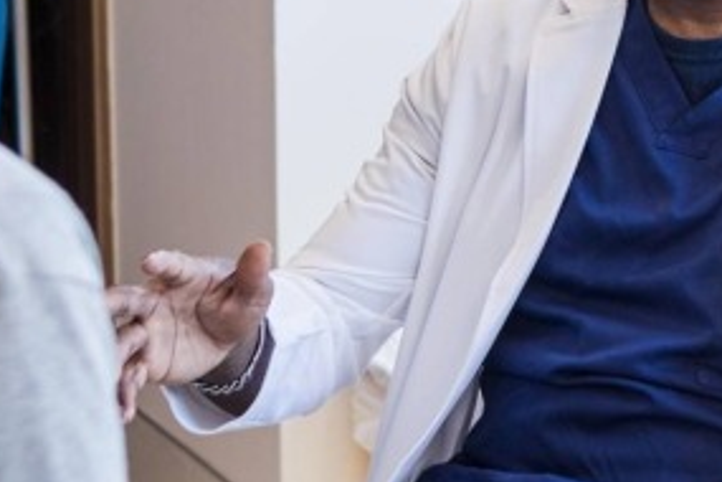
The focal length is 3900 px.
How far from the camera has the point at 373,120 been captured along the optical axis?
477 cm

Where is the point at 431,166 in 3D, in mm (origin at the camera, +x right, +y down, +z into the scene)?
(63, -66, 3464)

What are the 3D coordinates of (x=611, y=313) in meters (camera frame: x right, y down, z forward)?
(0.21, 0.06, 3.27)

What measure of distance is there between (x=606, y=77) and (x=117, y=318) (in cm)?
53

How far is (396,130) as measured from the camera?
11.5 ft

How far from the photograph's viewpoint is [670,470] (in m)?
3.19

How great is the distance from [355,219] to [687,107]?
1.04ft

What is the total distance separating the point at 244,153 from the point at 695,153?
63.5 inches

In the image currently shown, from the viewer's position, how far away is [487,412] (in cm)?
333

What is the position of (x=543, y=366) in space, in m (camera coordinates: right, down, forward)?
(0.15, 0.10, 3.27)

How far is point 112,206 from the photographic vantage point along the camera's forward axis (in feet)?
17.8

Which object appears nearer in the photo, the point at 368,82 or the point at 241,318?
the point at 241,318

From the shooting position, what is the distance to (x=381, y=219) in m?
3.42

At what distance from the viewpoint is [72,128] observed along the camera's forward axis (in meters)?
5.61

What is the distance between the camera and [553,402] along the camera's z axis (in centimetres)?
326

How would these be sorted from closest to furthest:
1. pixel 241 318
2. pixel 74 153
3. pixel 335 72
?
pixel 241 318, pixel 335 72, pixel 74 153

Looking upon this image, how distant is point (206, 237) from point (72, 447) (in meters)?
3.35

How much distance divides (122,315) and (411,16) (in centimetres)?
174

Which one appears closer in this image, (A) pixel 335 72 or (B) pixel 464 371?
(B) pixel 464 371

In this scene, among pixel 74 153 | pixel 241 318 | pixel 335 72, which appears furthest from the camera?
pixel 74 153

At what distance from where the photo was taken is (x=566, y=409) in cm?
324

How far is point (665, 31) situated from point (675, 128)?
0.37 ft

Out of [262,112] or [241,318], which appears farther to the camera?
[262,112]
